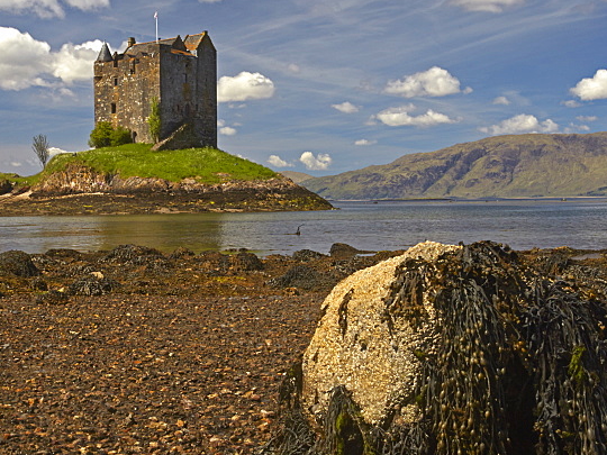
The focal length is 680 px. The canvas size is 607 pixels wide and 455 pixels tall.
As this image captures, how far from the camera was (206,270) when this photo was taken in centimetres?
2195

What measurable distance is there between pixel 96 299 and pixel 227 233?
27.5m

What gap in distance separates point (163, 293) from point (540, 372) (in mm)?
13210

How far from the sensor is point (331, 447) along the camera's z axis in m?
4.68

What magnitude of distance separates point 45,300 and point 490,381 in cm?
1274

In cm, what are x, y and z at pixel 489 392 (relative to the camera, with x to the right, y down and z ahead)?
(112, 102, 431)

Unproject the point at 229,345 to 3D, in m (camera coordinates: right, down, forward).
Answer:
(-1.17, 1.88, 10.64)

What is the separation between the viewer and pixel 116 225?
50.8 meters

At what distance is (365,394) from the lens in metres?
4.58

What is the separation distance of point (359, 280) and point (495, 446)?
4.69 feet

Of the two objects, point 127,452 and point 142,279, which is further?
point 142,279

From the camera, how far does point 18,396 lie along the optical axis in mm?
7707

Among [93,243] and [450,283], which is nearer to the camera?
[450,283]

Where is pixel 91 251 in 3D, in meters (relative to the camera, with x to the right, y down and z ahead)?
(-9.53, 1.05, 29.57)

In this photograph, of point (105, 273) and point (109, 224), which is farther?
point (109, 224)

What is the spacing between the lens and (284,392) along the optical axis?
209 inches

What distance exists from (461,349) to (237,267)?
60.7ft

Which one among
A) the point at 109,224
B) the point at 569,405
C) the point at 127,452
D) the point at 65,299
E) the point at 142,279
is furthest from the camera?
the point at 109,224

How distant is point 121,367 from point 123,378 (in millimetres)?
547

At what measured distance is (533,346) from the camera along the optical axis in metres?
4.52

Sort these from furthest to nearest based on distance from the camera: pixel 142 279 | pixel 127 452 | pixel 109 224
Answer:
pixel 109 224
pixel 142 279
pixel 127 452

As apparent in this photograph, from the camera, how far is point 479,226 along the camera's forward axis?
6079 centimetres

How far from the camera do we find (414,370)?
4437mm
